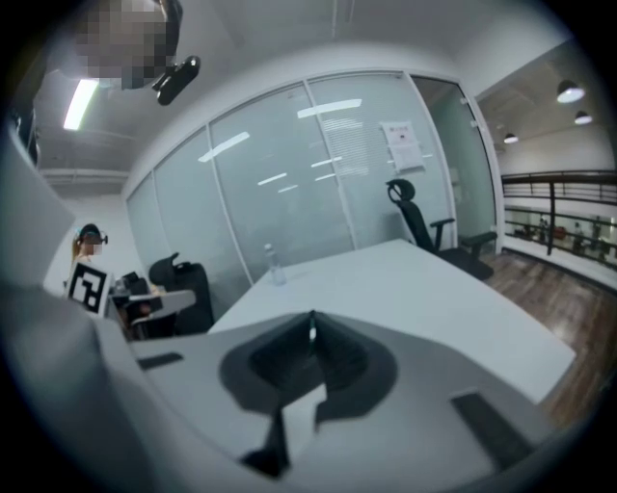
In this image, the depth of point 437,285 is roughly 0.38 m.
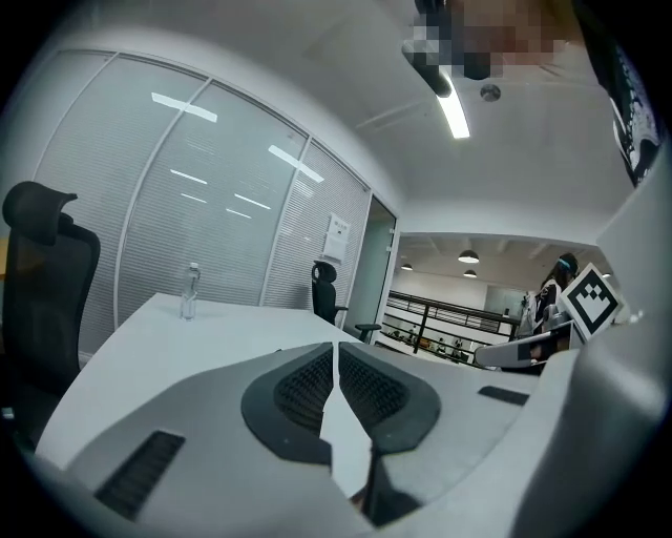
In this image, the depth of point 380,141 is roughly 2.13 m.
